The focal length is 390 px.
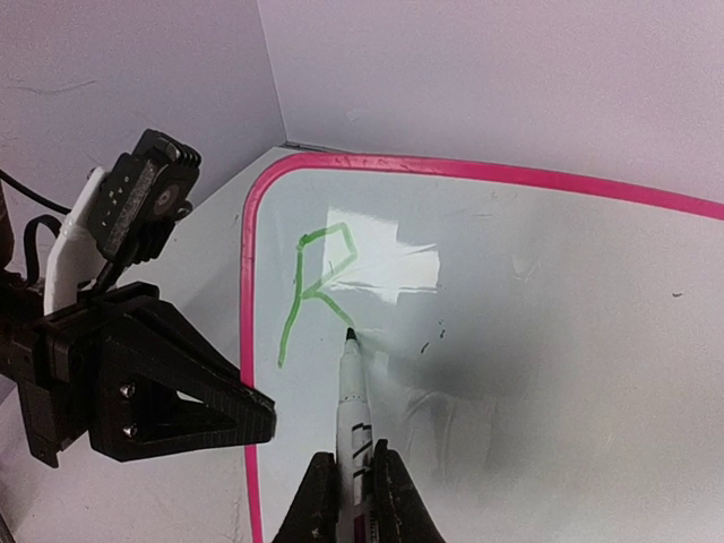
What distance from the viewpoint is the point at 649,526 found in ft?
0.39

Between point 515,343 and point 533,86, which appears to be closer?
point 515,343

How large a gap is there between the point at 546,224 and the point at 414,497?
9.2 centimetres

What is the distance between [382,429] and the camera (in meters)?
0.14

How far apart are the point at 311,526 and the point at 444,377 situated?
3.29 inches

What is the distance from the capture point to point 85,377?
0.414 feet

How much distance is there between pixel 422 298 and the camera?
5.17 inches

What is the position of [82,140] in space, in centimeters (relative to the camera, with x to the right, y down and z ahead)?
(-35.6, -17.3, 40.6)

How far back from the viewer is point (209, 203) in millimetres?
595

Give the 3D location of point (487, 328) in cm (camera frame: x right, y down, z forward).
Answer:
(4.5, 1.9, 12.7)

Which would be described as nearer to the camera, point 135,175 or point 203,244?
point 135,175

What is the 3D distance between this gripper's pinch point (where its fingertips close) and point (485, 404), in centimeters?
5.9

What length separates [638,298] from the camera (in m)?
0.11

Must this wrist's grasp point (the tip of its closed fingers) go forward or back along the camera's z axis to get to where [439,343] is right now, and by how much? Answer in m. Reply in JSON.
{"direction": "forward", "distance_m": 0.038}

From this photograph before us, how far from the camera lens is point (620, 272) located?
0.11 metres

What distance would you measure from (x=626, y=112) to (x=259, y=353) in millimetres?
502

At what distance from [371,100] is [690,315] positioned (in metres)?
0.58

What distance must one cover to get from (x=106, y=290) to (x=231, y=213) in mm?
427

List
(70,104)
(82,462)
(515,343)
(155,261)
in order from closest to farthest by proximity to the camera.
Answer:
(515,343) → (82,462) → (70,104) → (155,261)

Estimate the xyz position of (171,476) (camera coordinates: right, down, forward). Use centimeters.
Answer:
(-16.5, 18.5, 29.4)

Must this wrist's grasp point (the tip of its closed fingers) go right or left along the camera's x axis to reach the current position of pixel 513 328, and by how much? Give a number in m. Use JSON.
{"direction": "right", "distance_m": 0.052}

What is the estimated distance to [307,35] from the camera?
561 millimetres

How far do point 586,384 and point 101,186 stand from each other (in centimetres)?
19.9

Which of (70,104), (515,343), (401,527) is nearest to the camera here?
(401,527)

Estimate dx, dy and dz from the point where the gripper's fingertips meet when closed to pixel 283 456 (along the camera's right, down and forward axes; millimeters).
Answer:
(-34, 31, 65)

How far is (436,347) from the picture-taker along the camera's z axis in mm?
133

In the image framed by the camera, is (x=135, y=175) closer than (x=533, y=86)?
Yes
